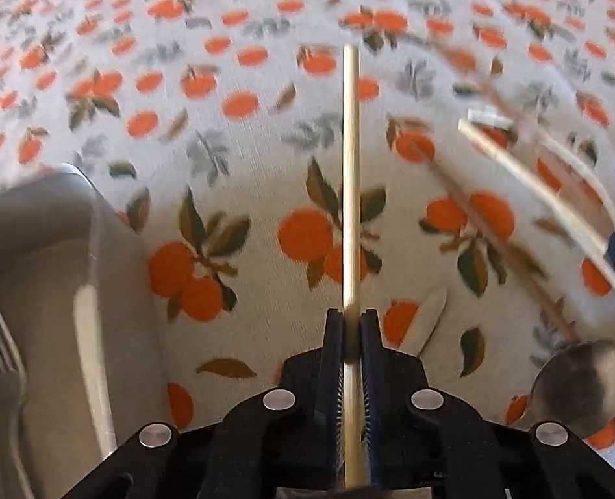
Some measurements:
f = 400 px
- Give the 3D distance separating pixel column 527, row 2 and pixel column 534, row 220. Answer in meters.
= 0.232
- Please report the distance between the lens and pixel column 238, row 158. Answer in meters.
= 0.201
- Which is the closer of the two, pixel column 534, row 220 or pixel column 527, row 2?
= pixel column 534, row 220
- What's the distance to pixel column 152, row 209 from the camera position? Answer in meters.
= 0.192
